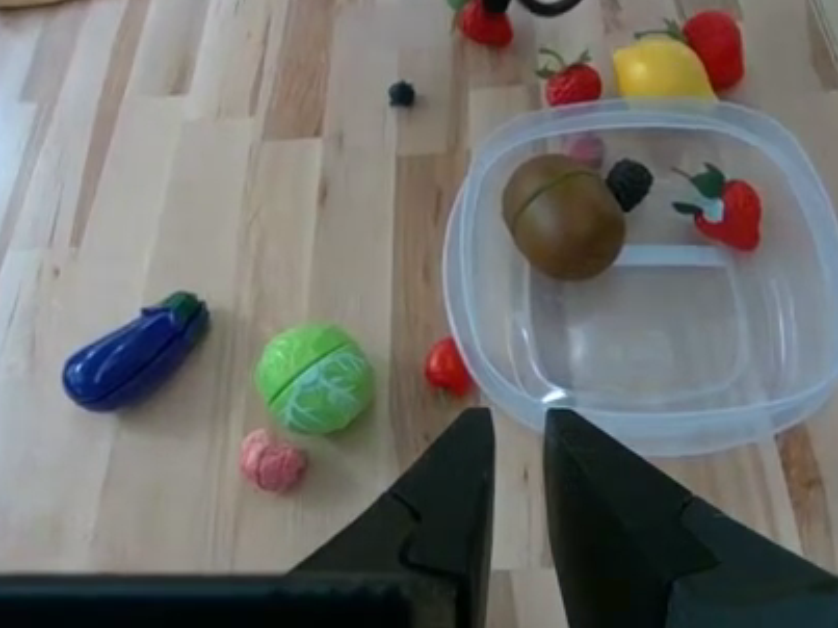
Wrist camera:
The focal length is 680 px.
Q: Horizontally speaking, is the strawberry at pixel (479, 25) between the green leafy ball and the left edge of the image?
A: no
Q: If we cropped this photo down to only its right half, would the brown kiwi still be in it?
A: yes
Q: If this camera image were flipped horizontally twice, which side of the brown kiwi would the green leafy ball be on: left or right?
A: left
